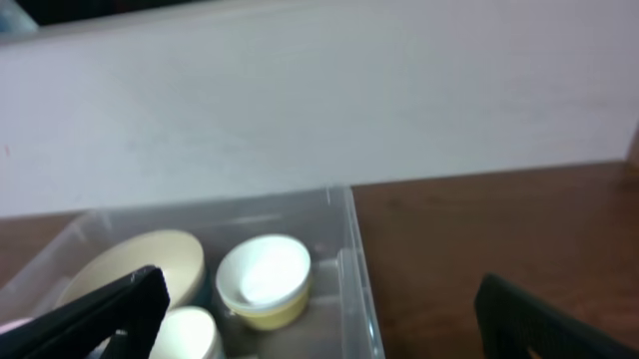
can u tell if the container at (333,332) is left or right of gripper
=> Right.
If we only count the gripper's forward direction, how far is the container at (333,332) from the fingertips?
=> ~0.206 meters.
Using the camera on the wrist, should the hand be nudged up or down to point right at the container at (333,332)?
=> Down.
